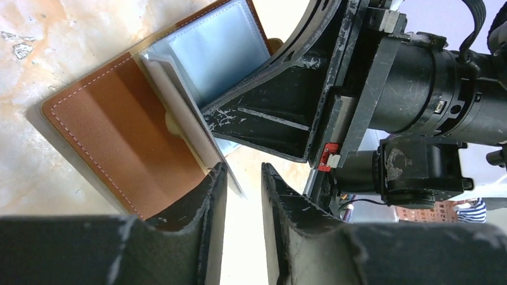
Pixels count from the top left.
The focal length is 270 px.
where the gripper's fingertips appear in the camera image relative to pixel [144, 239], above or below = above
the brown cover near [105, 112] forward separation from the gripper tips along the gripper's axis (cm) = 2
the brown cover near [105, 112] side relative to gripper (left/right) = left
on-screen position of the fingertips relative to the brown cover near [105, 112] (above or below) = below
